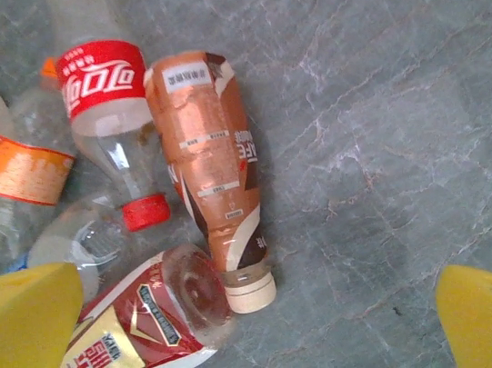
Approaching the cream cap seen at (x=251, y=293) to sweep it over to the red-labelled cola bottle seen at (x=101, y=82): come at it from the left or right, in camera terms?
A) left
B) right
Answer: B) right
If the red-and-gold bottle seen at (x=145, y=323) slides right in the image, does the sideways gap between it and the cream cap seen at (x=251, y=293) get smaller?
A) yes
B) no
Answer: A) yes
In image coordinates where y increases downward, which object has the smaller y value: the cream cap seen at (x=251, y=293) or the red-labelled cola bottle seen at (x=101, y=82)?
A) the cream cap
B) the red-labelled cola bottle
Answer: B) the red-labelled cola bottle
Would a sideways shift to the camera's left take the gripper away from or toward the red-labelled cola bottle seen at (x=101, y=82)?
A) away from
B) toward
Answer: B) toward
